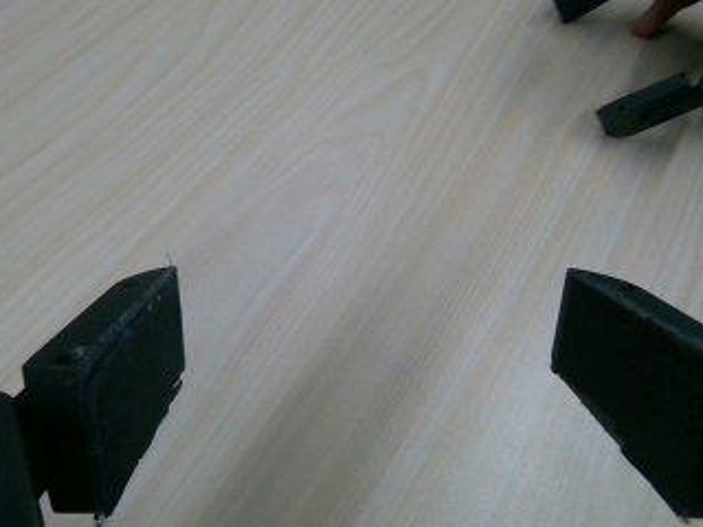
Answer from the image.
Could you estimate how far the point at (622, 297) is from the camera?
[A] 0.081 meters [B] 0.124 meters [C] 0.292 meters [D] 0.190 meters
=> A
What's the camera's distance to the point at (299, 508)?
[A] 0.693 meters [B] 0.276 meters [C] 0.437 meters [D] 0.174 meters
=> D
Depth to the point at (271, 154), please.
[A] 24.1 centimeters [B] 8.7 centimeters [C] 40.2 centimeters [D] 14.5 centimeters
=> A
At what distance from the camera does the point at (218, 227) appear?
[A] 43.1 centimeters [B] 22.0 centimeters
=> B
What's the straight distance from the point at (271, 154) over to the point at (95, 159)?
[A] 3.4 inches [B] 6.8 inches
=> A
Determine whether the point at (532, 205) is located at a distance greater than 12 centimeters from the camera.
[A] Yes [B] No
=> A
